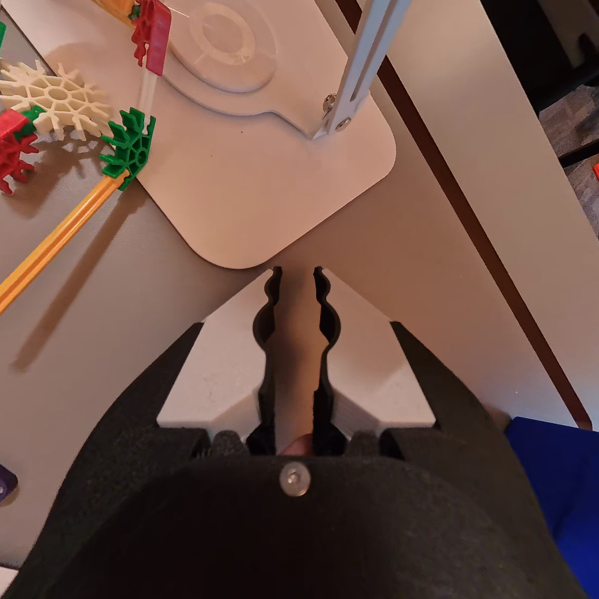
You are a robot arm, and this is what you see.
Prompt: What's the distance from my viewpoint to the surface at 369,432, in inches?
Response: 2.4

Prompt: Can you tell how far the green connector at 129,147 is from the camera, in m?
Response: 0.115

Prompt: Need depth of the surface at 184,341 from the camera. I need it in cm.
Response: 8.5

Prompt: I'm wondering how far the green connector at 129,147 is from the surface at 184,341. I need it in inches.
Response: 3.7

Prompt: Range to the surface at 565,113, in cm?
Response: 197.3

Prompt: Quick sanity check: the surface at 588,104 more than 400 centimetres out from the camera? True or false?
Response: False.

